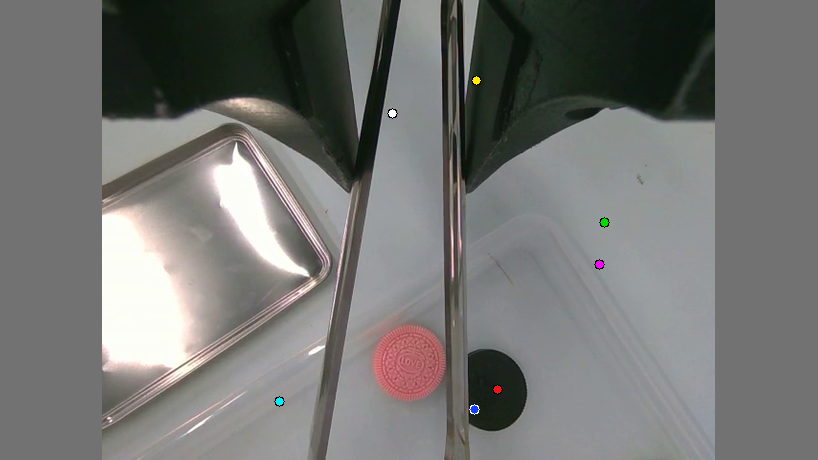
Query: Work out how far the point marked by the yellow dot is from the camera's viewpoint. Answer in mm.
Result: 114 mm
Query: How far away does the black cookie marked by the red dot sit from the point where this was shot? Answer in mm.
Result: 224 mm
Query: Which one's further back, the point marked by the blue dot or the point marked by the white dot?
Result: the point marked by the white dot
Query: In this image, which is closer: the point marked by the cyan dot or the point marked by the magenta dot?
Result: the point marked by the cyan dot
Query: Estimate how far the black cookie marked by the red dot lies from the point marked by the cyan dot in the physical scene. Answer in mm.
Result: 129 mm
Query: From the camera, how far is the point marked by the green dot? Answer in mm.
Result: 276 mm
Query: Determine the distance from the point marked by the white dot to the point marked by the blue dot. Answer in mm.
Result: 201 mm
